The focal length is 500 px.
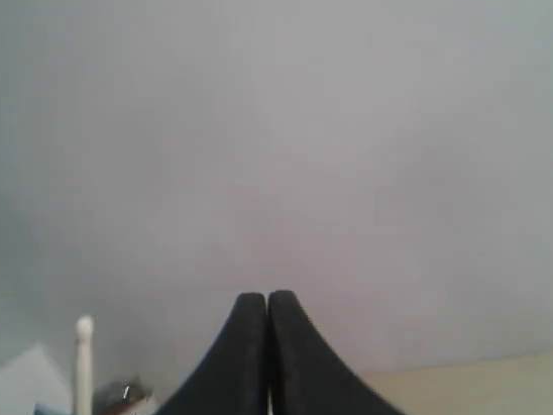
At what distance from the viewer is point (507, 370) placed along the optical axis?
0.722m

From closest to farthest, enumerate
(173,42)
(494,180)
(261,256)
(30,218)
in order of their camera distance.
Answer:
(494,180) → (173,42) → (261,256) → (30,218)

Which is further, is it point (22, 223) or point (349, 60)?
point (22, 223)

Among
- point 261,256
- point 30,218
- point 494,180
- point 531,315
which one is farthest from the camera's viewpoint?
point 30,218

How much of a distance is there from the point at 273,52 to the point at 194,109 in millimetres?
180

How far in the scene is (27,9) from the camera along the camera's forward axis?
894 millimetres

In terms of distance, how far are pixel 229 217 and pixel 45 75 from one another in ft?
1.491

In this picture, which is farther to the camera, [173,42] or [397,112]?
[173,42]

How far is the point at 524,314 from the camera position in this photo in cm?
71.0

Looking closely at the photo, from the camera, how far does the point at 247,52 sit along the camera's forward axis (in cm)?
73.2

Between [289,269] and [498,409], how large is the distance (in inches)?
14.30

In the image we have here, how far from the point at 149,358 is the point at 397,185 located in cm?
74.8

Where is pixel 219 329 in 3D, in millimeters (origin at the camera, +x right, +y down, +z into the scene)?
(-115, 245, 1006)

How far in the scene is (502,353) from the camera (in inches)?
29.61

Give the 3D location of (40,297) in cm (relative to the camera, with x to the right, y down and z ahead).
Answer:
(-59.5, 22.6, 125.3)

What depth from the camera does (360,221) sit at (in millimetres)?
763

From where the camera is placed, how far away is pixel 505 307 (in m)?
0.718

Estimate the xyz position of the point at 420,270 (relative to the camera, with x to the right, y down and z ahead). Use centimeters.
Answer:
(21.2, 9.2, 75.1)

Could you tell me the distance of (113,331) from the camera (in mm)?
1174

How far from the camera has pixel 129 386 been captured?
1089mm

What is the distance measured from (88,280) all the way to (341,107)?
0.744 metres

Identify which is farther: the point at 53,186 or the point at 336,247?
the point at 53,186

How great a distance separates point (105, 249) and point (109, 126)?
0.289 m
